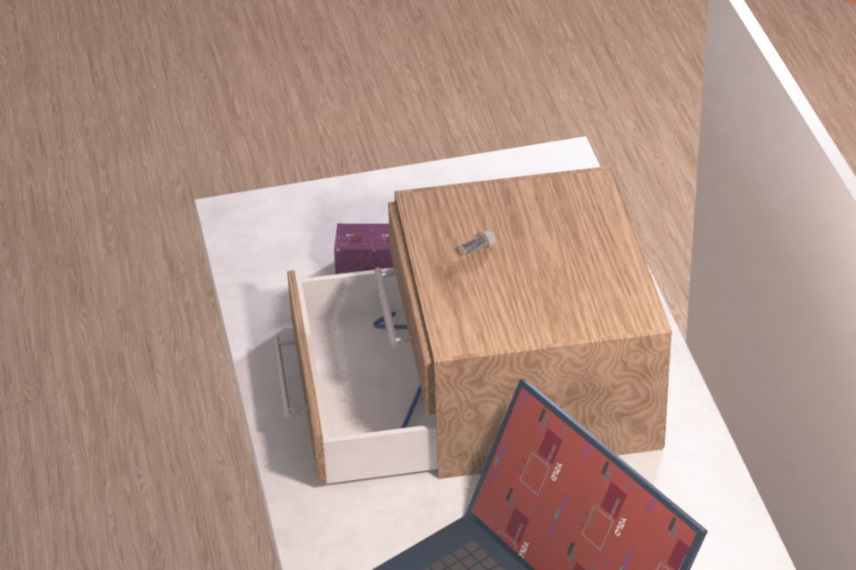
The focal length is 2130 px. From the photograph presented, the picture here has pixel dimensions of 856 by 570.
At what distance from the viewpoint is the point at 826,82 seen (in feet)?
16.359

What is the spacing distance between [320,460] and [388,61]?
231.6 cm

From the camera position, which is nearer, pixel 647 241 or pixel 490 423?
pixel 490 423

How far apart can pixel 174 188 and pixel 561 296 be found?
1.986 m

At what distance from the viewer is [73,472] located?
160.42 inches

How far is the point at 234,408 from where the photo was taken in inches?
165.27

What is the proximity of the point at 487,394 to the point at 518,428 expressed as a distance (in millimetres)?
81

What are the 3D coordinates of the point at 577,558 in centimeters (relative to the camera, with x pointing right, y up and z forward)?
(19.3, -35.5, 275.4)

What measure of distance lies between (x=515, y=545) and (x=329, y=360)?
474 mm

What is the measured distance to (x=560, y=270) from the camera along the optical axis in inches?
116.74

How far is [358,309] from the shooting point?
126.80 inches

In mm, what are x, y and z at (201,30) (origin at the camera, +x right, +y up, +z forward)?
(-558, 626, 5230)

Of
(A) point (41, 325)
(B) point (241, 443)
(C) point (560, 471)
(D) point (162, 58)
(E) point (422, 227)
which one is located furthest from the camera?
(D) point (162, 58)

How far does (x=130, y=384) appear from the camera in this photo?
426.0 centimetres

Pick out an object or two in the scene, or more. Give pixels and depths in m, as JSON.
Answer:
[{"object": "bolt", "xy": [478, 243], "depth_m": 2.989}]

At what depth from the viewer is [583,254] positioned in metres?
2.991

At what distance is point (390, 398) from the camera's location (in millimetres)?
3083

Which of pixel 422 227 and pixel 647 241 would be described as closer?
pixel 422 227
